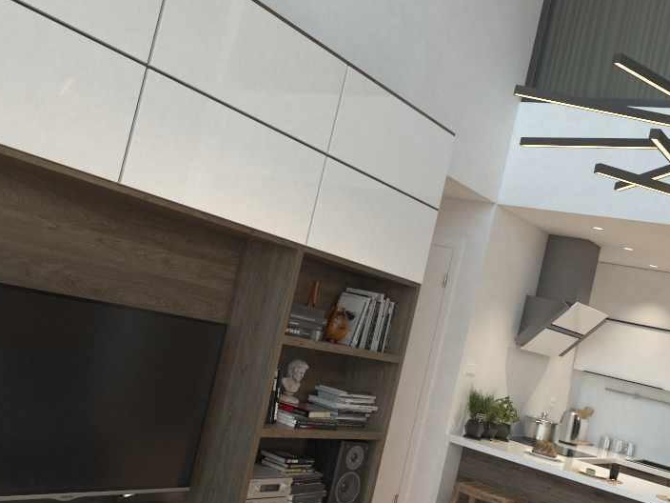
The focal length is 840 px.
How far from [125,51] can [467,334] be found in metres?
3.48

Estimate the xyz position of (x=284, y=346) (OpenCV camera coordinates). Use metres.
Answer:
(-0.24, 0.45, 4.00)

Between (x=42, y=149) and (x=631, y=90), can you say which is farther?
(x=631, y=90)

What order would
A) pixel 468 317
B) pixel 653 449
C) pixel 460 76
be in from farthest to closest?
pixel 653 449 → pixel 468 317 → pixel 460 76

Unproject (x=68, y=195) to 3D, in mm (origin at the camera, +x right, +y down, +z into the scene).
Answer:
(-922, -193, 2935)

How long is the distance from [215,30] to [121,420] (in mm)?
1438

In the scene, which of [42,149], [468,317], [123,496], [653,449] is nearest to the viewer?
[42,149]

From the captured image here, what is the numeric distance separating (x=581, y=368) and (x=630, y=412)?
1.87ft

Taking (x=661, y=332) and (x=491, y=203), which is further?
(x=661, y=332)

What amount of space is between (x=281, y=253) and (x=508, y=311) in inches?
114

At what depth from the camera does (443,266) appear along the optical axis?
5.73 m

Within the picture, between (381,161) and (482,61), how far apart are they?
5.51 ft

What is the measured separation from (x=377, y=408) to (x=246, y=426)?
995 mm

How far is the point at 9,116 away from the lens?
236cm

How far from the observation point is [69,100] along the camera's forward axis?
2.50m

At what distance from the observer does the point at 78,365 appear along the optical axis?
2897 millimetres

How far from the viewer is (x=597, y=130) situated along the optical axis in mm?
5299

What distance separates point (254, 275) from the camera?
360cm

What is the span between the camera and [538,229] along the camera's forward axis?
20.3 ft

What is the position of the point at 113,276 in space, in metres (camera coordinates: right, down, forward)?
(-0.82, 0.09, 3.14)

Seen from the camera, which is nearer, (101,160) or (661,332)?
(101,160)

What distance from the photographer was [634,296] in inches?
276

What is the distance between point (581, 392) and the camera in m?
7.43
